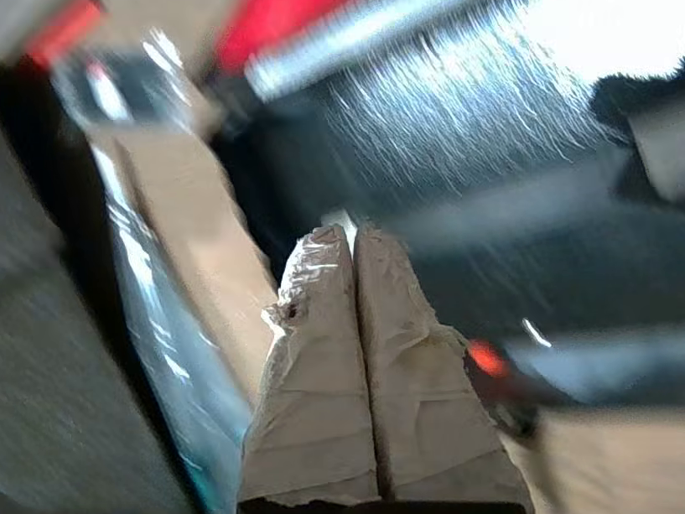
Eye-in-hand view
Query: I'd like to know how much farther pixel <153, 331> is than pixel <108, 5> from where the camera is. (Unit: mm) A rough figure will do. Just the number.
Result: 146
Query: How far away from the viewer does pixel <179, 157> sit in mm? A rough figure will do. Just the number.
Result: 609
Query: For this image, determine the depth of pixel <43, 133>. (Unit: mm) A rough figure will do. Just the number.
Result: 666
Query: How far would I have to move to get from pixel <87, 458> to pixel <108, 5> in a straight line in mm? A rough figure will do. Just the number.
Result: 549
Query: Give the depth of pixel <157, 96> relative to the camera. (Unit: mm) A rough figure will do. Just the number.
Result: 586
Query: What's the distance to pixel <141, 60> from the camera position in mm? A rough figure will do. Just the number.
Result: 576
